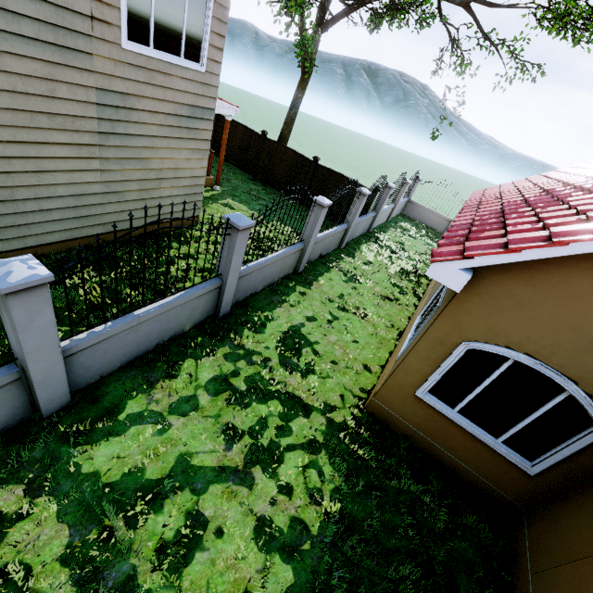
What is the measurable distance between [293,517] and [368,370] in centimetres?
353

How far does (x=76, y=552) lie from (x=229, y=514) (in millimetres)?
1640

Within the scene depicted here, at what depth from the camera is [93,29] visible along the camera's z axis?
196 inches

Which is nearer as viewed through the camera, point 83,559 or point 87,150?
point 83,559

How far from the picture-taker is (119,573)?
10.4 ft

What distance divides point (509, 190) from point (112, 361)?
425 inches

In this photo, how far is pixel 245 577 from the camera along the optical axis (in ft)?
11.3

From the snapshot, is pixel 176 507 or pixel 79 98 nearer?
pixel 176 507

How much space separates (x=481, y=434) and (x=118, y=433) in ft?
18.2

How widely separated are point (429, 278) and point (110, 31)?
12.0 m

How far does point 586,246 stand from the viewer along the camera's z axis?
312cm

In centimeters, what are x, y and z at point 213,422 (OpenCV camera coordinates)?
(-133, 203, 476)

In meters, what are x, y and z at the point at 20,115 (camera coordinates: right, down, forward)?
(-4.50, -2.95, 4.84)

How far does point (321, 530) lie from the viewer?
4.08 meters

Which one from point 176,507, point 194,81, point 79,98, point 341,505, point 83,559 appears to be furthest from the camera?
point 194,81

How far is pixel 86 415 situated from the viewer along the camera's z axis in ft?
14.0

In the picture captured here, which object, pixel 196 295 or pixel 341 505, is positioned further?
pixel 196 295

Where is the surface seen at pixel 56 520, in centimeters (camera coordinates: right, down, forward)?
(-270, 251, 333)

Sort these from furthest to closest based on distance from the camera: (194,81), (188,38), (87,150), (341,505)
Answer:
(194,81) > (188,38) > (87,150) > (341,505)

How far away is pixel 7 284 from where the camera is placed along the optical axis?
2.76m

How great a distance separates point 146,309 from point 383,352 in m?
5.50

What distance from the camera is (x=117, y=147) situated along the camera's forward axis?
6.32 metres

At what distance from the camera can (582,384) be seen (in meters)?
3.84
